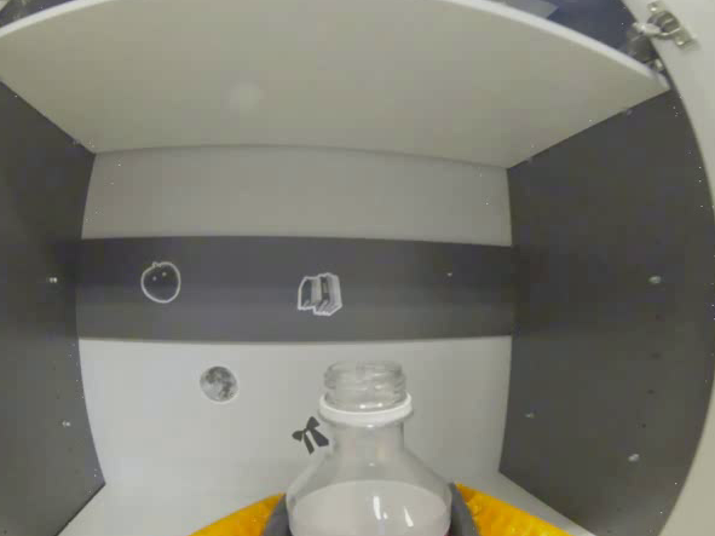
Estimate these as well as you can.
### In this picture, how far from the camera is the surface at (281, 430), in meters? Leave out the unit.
0.386

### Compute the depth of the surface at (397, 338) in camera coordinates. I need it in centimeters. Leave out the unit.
42.5

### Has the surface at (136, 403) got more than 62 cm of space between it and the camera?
No.

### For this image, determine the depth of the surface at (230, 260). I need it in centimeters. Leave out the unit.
39.4

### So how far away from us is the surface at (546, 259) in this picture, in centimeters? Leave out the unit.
40.3

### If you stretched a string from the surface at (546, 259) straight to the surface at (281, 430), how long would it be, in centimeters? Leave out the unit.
36.9

